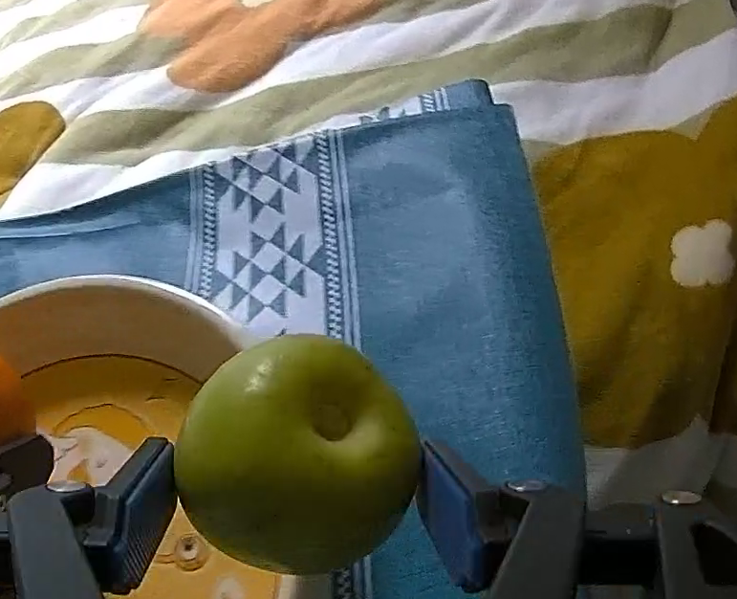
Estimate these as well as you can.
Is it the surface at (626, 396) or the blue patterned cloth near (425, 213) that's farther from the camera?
the surface at (626, 396)
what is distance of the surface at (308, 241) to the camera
approx. 28.7cm
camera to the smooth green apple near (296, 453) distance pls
approx. 12.3cm
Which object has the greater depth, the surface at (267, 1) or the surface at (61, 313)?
the surface at (267, 1)
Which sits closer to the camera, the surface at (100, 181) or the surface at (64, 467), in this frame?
the surface at (64, 467)
